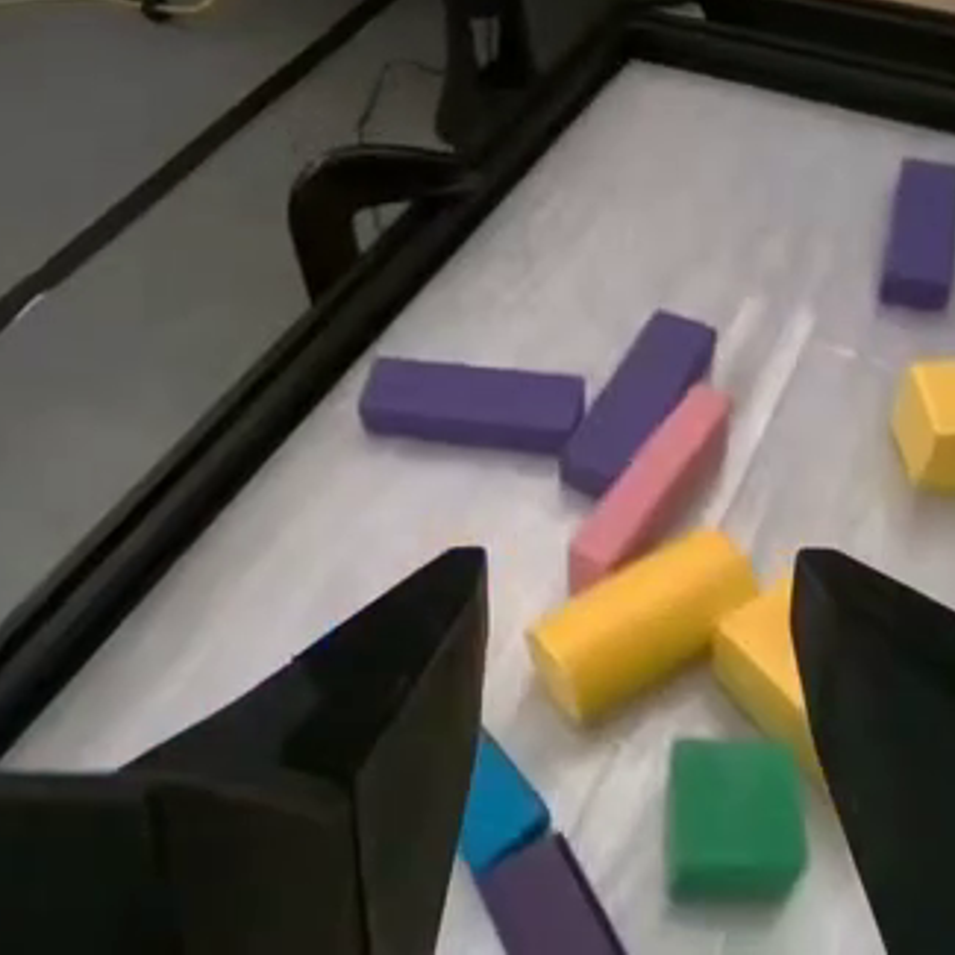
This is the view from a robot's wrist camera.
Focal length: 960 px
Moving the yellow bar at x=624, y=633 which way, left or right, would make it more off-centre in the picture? right
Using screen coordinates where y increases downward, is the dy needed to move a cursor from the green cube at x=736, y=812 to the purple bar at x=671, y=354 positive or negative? negative
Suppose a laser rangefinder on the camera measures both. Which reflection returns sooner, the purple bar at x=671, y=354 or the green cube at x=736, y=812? the green cube
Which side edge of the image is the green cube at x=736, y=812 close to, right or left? right
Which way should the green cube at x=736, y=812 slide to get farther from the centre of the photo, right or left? right
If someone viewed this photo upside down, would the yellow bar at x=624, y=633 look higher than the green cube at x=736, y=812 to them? no
